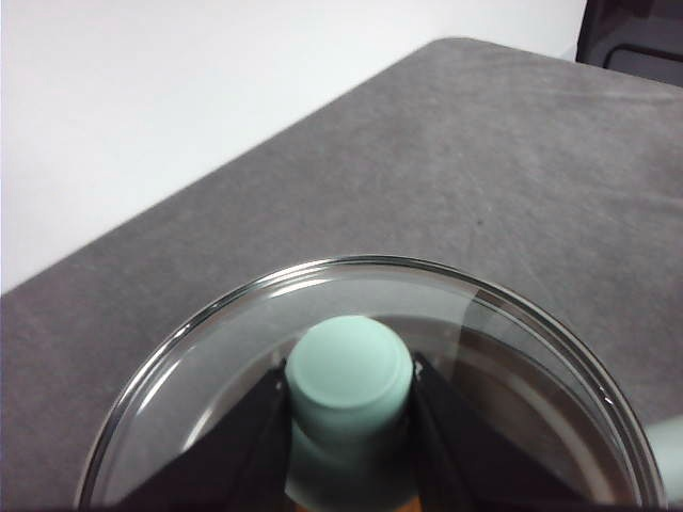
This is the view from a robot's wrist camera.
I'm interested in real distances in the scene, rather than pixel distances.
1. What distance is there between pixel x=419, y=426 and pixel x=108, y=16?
Just about 437 millimetres.
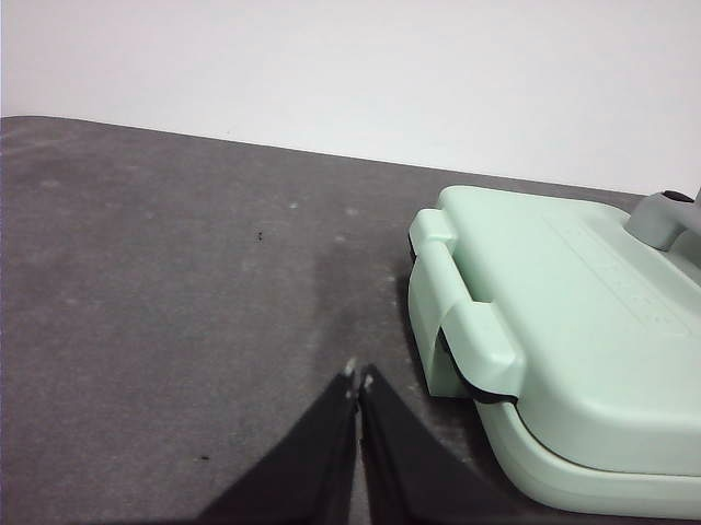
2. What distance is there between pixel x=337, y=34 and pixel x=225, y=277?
Just about 396 millimetres.
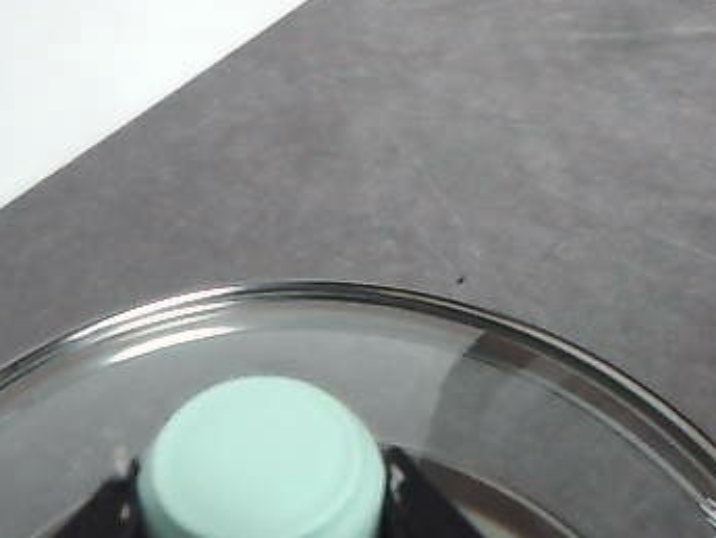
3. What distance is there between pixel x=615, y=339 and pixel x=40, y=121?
Just about 367 millimetres.
